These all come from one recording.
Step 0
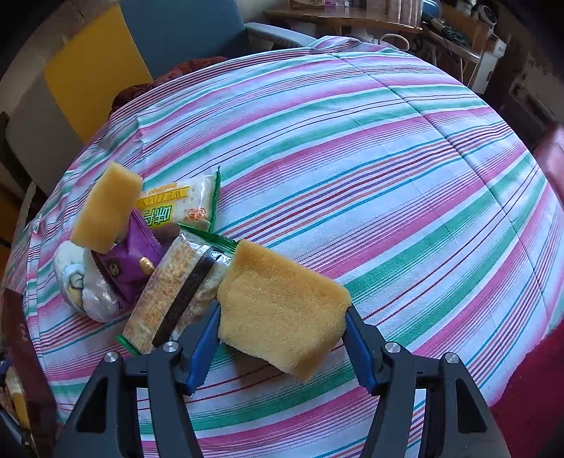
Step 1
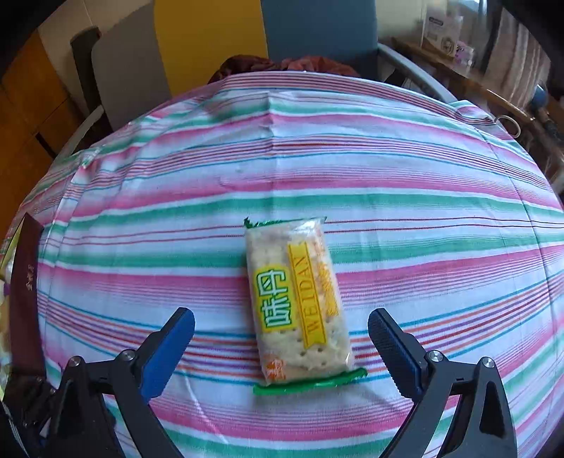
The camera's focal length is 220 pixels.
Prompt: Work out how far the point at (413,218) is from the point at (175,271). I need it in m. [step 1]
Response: 0.192

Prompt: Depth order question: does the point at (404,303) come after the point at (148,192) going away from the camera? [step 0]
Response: No

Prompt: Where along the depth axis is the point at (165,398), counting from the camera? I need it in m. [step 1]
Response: 0.108

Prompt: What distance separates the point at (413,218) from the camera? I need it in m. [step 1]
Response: 0.152

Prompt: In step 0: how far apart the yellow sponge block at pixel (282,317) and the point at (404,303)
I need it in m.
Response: 0.085

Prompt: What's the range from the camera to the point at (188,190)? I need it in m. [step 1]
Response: 0.183

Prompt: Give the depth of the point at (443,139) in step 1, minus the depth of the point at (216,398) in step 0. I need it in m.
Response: 0.077

